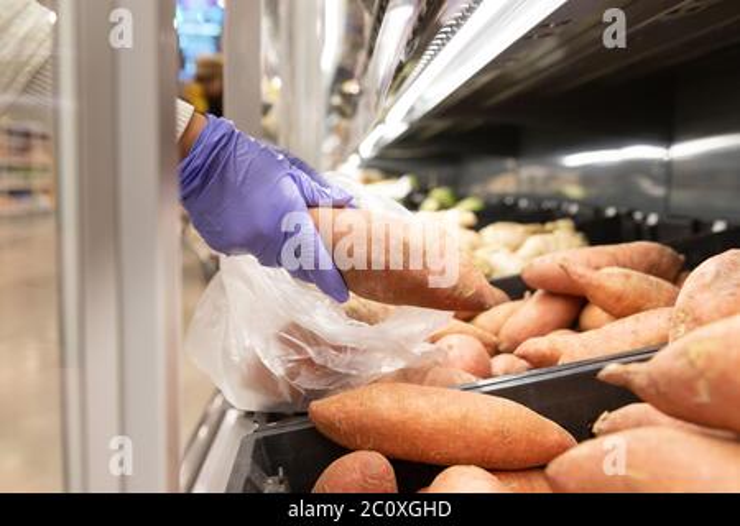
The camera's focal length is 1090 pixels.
direct distance the sweet potato at x=438, y=426–the point at x=571, y=372	12 centimetres
direct distance the point at x=456, y=416–the purple latex glove at x=259, y=203	23 centimetres
direct distance the point at x=721, y=383–the transparent plastic bag at x=298, y=334	41 centimetres
